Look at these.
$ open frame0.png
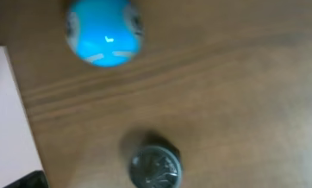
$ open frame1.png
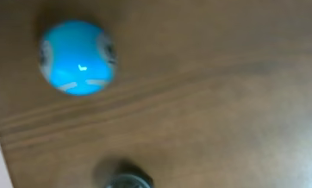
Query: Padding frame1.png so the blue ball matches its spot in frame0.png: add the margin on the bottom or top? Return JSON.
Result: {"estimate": "bottom"}
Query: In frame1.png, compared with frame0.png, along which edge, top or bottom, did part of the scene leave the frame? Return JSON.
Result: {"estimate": "bottom"}
